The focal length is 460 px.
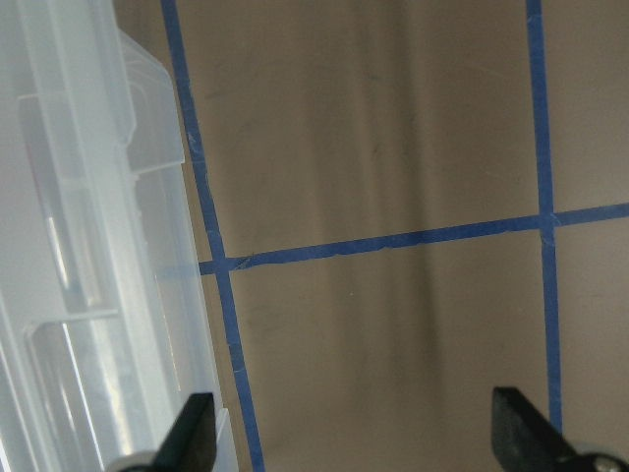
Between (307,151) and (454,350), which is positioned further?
(454,350)

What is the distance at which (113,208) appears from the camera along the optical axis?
164 millimetres

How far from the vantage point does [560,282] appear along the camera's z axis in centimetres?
33.3

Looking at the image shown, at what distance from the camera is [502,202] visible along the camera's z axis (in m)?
0.32

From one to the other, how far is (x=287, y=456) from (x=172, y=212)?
213mm

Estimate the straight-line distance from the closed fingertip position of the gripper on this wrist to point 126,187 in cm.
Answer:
11.1

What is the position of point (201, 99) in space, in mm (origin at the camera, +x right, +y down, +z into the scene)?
(-79, -94, 314)

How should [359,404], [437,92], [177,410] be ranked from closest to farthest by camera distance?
[177,410] → [437,92] → [359,404]

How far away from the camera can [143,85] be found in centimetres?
31.0

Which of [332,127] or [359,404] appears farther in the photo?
[359,404]

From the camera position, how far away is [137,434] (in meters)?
0.18

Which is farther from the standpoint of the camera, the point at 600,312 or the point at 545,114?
the point at 600,312

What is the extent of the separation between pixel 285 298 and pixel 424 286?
10.3 cm

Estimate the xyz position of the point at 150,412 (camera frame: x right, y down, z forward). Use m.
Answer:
(-0.066, 0.070, 0.181)

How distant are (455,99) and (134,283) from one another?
241mm

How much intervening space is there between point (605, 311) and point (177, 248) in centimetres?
31.7

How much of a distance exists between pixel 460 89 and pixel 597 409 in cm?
26.5

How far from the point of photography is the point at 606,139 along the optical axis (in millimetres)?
312

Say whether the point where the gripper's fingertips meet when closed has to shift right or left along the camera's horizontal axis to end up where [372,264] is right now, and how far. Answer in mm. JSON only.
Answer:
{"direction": "right", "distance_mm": 29}

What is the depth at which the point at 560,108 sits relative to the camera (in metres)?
0.31

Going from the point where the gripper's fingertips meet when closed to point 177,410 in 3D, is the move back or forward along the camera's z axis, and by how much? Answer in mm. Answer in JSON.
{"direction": "forward", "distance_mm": 33}

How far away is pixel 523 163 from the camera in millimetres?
317

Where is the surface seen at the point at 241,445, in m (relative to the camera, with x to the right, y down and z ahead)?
(-0.060, 0.168, 0.367)

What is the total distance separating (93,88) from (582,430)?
1.316 ft

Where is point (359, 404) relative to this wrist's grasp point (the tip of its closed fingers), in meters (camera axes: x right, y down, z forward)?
(0.021, 0.074, 0.196)

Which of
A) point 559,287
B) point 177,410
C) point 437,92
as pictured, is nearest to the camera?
point 177,410

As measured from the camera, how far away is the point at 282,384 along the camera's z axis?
0.35 m
